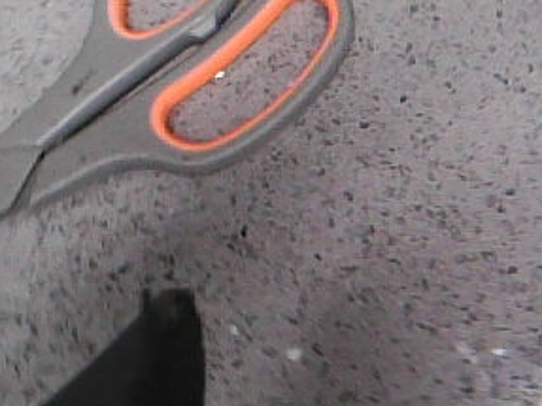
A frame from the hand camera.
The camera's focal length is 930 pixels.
Please tell me the depth of the point at (310, 40) as seen from the camera. (in millimetres) Digits only.
Answer:
276
Let me know the depth of the point at (535, 267). (in millimetres) Digits only.
Answer:
256
Checking: how far is the point at (420, 29) from my camera right now? (in millimetres) Digits only.
Answer:
273
Does the point at (495, 206) lie beyond 600 millimeters of the camera? True or false?
Answer:
False.
Guess how far the point at (146, 284) is from the lens. (in millimetres) Digits only.
Answer:
265
If I'm looking through this camera, how far away is the point at (110, 165)? (in millimetres) Digits only.
Answer:
263
Camera distance of the point at (44, 95)? (in millimetres) Digits only.
Answer:
268
